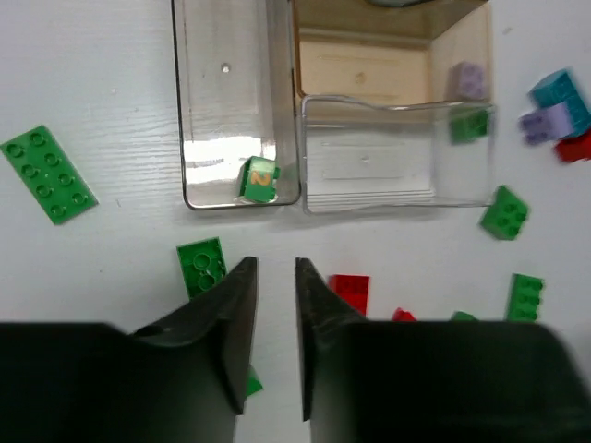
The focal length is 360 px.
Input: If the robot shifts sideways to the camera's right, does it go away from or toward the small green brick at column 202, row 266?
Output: away from
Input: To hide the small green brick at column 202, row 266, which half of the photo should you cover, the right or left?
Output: left
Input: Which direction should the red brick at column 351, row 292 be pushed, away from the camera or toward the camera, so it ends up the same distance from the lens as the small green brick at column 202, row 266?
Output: away from the camera
